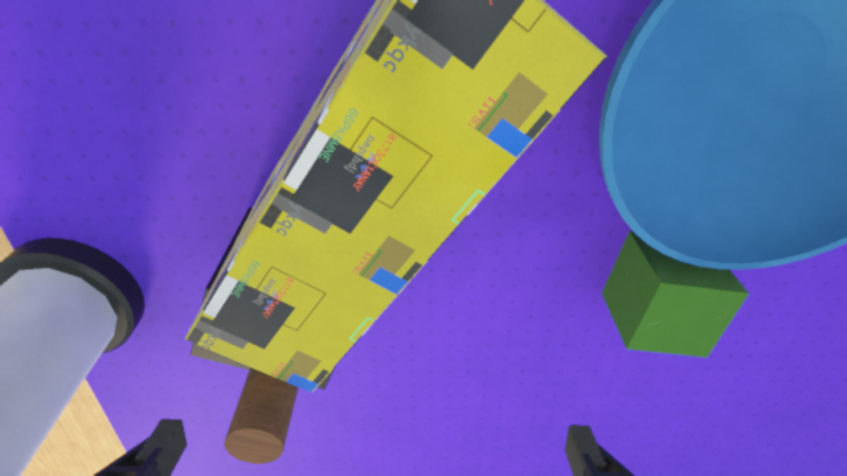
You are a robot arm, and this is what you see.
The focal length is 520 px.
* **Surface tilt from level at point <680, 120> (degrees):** 18°
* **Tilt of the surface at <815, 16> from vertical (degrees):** 72°
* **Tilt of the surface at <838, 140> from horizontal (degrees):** 26°
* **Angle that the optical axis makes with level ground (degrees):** 56°
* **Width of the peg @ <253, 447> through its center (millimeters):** 26 millimetres
